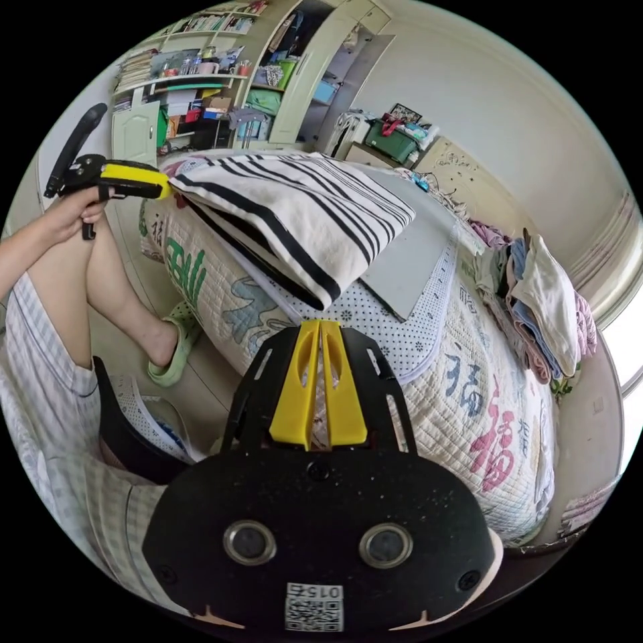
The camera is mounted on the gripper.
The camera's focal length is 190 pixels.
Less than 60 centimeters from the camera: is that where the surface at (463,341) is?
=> Yep
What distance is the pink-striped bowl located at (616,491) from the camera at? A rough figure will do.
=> Pink-striped bowl not found
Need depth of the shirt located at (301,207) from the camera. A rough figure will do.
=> Around 19 centimeters
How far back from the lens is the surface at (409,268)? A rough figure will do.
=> Around 30 centimeters
